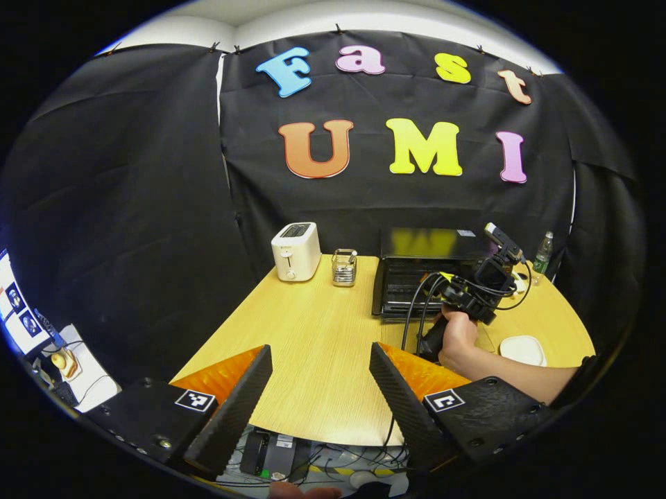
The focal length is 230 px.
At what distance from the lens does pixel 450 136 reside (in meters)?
0.732

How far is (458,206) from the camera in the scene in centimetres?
84.7

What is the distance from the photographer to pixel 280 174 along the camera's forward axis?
2.799 ft

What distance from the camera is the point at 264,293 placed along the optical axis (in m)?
0.639

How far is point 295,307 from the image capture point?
1.894ft

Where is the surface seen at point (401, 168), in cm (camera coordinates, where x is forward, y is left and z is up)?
(84.4, -28.8, 38.6)

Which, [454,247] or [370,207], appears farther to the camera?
[370,207]

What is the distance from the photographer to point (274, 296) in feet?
2.043

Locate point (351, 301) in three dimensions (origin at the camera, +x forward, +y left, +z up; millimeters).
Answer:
(598, -52, -165)

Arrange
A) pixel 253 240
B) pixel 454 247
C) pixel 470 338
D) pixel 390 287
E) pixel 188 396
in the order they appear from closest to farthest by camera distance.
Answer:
pixel 188 396 < pixel 470 338 < pixel 454 247 < pixel 390 287 < pixel 253 240

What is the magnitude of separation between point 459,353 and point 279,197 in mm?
865

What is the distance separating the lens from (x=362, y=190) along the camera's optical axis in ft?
2.908

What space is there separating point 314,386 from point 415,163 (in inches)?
36.77

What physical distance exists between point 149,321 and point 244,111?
0.990 m

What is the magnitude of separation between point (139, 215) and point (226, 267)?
460 millimetres

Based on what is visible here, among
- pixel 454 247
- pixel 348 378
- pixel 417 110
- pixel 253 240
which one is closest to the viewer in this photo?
pixel 348 378

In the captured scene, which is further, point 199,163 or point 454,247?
point 199,163

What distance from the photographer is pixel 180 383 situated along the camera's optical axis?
70 millimetres

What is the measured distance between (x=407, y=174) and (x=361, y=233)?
0.351 meters

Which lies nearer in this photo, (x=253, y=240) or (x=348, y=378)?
(x=348, y=378)

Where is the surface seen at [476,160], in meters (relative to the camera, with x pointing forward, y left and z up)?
(0.743, -0.631, 0.445)

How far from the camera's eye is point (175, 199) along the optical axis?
1.890 feet

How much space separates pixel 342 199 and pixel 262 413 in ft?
2.827
